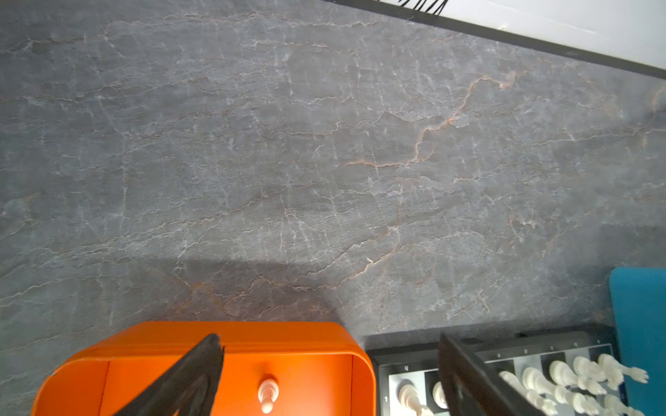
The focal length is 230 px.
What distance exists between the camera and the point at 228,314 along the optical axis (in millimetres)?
190

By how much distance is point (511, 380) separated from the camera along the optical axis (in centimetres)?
20.7

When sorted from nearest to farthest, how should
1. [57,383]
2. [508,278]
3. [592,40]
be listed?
[57,383], [508,278], [592,40]

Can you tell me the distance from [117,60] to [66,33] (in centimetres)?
4.3

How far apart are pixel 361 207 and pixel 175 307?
17.6 cm

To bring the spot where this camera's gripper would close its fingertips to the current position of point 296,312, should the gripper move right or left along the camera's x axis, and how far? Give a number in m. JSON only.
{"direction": "left", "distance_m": 0.029}

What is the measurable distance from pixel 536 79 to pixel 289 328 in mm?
410

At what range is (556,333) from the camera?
0.252 metres

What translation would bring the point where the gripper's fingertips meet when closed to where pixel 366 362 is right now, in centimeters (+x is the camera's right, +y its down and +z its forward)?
(2.3, 4.0, 5.5)

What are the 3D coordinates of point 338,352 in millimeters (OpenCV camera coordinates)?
(5, 83, 147)

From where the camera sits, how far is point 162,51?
8.33 inches

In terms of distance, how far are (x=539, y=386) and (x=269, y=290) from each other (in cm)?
25.2

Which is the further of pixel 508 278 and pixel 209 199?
pixel 508 278

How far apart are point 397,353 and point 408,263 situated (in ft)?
0.246

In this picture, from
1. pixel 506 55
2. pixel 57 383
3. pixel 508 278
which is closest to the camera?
pixel 57 383

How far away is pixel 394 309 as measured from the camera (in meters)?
0.220

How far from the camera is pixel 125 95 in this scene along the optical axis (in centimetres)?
19.9

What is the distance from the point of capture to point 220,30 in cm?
22.6

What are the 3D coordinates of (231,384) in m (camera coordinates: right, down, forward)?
(-0.077, 0.125, 0.180)

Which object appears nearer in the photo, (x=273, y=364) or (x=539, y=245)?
(x=273, y=364)

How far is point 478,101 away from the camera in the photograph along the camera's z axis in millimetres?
279

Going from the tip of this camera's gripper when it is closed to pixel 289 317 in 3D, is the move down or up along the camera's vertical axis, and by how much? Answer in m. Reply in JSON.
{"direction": "down", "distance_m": 0.034}

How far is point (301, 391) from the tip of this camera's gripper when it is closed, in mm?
131

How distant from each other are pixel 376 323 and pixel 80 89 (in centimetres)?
31.5

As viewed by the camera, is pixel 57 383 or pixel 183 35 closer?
pixel 57 383

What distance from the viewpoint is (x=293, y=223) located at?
21.2cm

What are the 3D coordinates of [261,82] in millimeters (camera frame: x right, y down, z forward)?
(-68, -118, 226)
